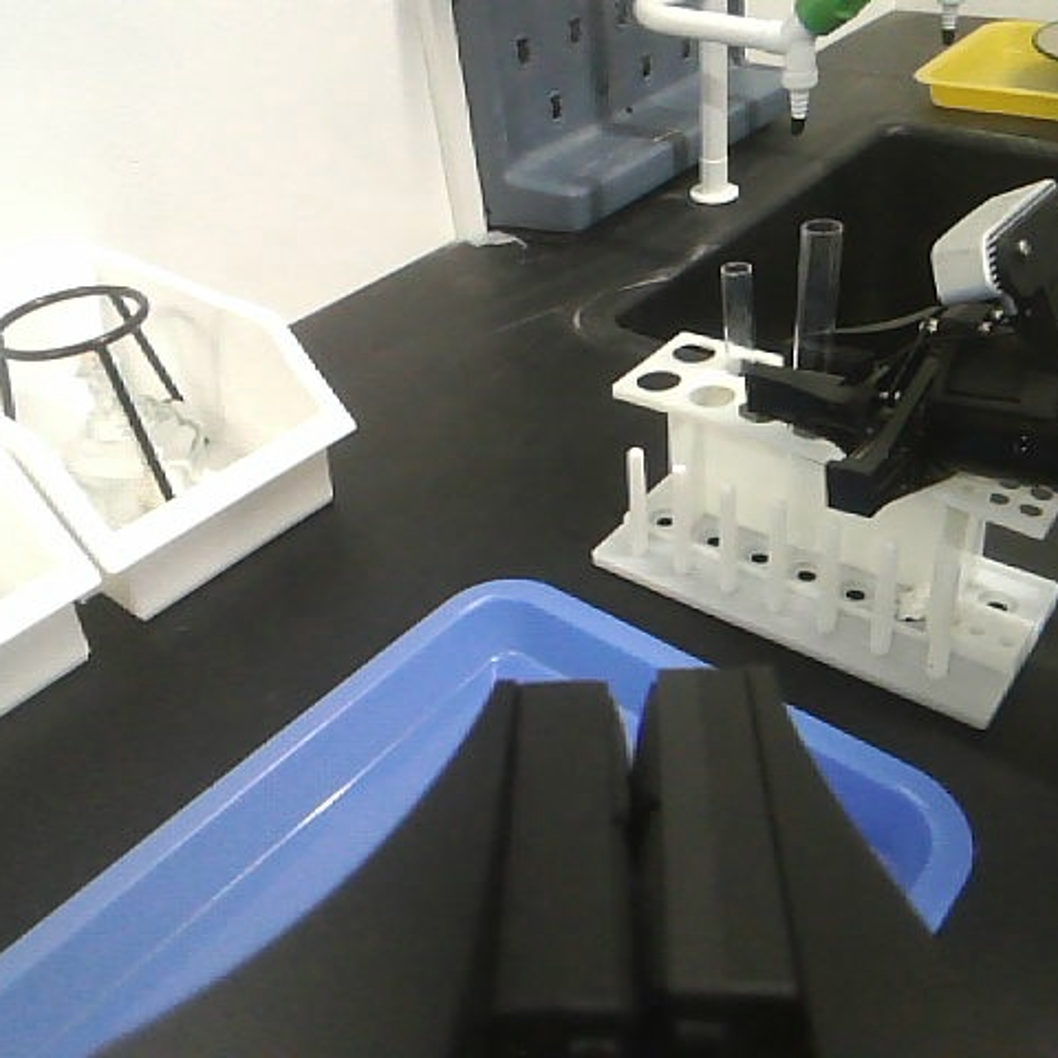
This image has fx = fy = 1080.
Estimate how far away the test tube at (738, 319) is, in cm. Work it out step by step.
Physical span ≈ 5.7 cm
Edge pixels: (736, 261), (740, 371)
Apparent span = sqrt((740 - 736)^2 + (371 - 261)^2) = 110 px
Distance from the camera = focal length * physical span / apparent span = 1080 * 5.7 / 110 = 56.0 cm
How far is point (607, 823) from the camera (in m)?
0.10
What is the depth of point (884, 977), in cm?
7.4
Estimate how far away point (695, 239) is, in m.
0.93
